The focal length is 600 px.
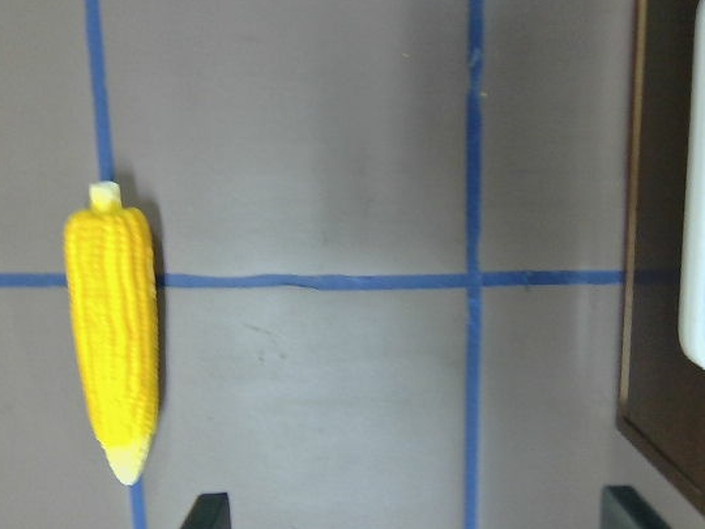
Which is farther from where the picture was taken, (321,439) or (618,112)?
(321,439)

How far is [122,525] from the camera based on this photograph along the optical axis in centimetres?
43.6

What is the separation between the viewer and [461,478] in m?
0.425

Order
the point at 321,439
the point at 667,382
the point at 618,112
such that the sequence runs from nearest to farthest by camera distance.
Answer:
the point at 667,382, the point at 618,112, the point at 321,439

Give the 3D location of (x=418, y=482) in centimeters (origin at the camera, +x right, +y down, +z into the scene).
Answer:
(4.7, 15.6, 42.6)

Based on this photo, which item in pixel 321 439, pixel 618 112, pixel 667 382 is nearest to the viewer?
pixel 667 382

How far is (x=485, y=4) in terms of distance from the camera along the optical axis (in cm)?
38.1

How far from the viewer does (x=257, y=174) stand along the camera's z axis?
39.9cm

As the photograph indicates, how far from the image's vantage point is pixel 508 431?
42.0cm

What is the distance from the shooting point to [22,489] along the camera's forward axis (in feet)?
1.425

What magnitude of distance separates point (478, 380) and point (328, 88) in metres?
0.220

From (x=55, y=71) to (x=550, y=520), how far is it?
1.492ft

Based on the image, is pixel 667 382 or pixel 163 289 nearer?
pixel 667 382

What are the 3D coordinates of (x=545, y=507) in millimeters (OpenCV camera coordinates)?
(139, 175, 427)

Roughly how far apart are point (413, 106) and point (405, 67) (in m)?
0.025

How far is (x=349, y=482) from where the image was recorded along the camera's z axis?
0.428 metres

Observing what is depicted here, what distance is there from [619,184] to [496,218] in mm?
83

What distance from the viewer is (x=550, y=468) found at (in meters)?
0.423

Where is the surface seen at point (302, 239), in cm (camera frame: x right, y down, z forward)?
(-3.4, -1.6, 40.5)

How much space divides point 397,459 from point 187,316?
177 millimetres

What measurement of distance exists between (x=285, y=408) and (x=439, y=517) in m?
0.137

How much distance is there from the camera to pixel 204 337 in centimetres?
41.6
